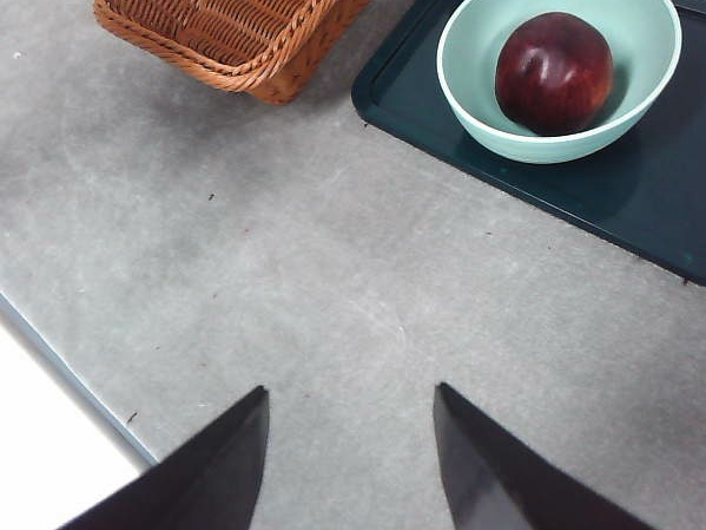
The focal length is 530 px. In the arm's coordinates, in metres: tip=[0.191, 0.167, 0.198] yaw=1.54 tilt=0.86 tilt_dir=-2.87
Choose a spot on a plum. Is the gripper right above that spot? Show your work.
Plum: pixel (552, 72)
Going straight down, the gripper lands at: (459, 472)
Offset right in the picture ≈ 0.071 m
Offset up in the picture ≈ 0.189 m
Picture right, in the arm's axes = (cos(yaw), sin(yaw)) = (cos(1.54), sin(1.54)) = (0.031, 1.000)
Picture up, in the arm's axes = (-sin(yaw), cos(yaw)) = (-1.000, 0.031)
Move = offset right × picture right + offset up × picture up = 0.071 × (0.031, 1.000) + 0.189 × (-1.000, 0.031) = (-0.187, 0.077) m
Goal = tip + move = (0.191, 0.167) + (-0.187, 0.077) = (0.004, 0.244) m
Length of the move = √((-0.187)² + 0.077²) = 0.202 m
Lined up (within 0.02 m)? 0.202 ≥ 0.02, so no
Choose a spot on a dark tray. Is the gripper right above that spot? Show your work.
Dark tray: pixel (622, 210)
Going straight down, the gripper lands at: (459, 472)
Offset right in the picture ≈ 0.101 m
Offset up in the picture ≈ 0.134 m
Picture right, in the arm's axes = (cos(yaw), sin(yaw)) = (cos(1.54), sin(1.54)) = (0.031, 1.000)
Picture up, in the arm's axes = (-sin(yaw), cos(yaw)) = (-1.000, 0.031)
Move = offset right × picture right + offset up × picture up = 0.101 × (0.031, 1.000) + 0.134 × (-1.000, 0.031) = (-0.131, 0.105) m
Goal = tip + move = (0.191, 0.167) + (-0.131, 0.105) = (0.060, 0.272) m
Length of the move = √((-0.131)² + 0.105²) = 0.168 m
Lined up (within 0.02 m)? 0.168 ≥ 0.02, so no
